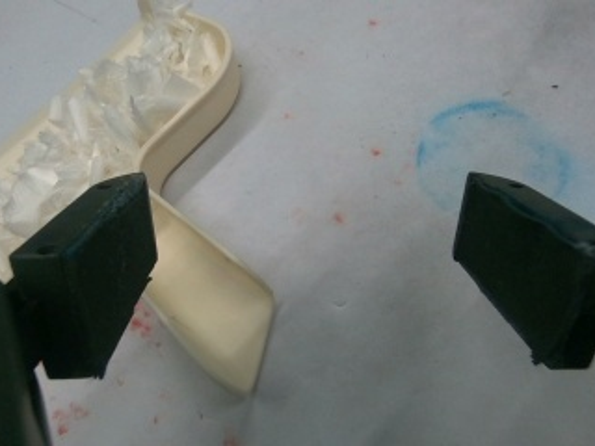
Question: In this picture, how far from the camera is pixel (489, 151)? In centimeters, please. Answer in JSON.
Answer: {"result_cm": 13.7}

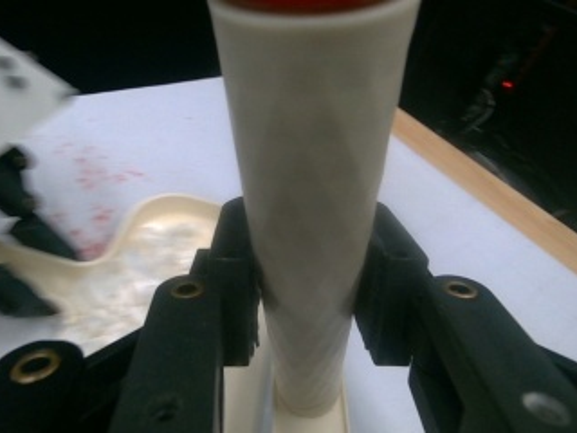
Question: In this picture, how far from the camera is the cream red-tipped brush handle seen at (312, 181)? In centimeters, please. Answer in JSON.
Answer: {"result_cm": 6.2}

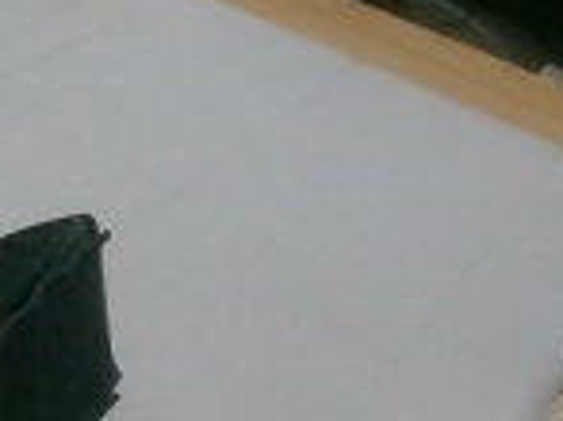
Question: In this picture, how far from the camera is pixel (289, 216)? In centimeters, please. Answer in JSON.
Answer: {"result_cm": 35.2}

